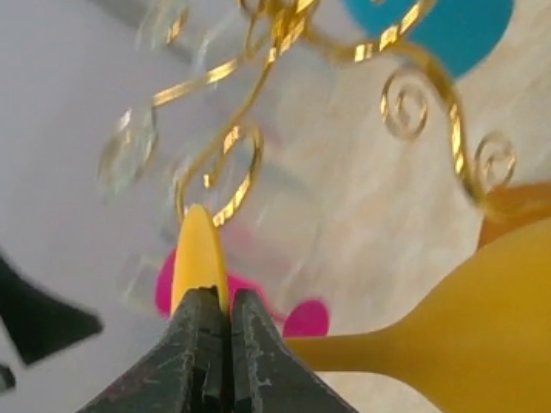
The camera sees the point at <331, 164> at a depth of 819 mm.
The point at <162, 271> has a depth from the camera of 676 mm.
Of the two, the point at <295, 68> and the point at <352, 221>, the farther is the point at <295, 68>.
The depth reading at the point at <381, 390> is 599 mm.
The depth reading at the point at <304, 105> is 933 mm.
